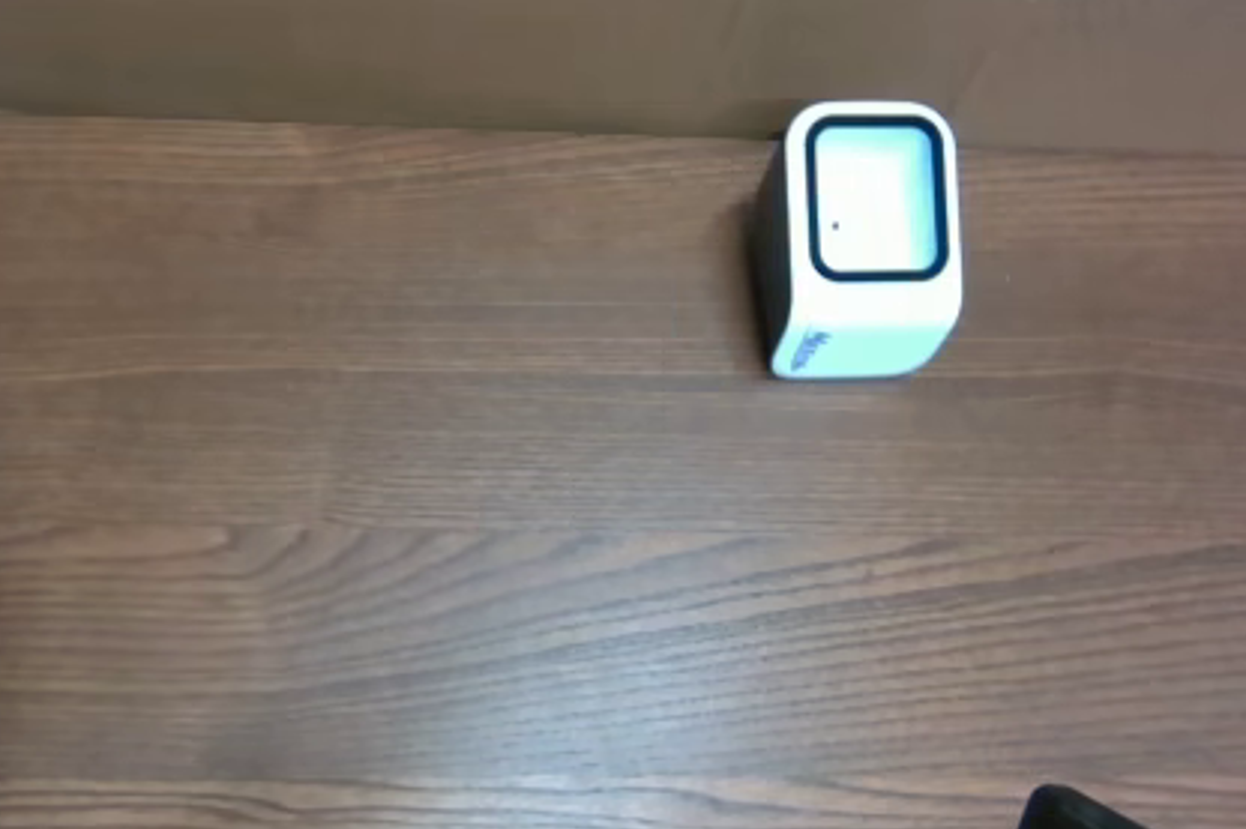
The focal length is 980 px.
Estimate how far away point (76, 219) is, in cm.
54.4
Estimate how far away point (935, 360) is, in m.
0.543
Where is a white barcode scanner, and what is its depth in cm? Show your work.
Location: (855, 222)
Opposite edges: (856, 103), (856, 375)
Apparent size = 375 − 103 = 272 px
Actual size ≈ 13.7 cm
Depth = focal length × actual size ÷ apparent size = 980 × 13.7 ÷ 272 = 49.4 cm
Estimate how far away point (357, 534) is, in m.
0.489
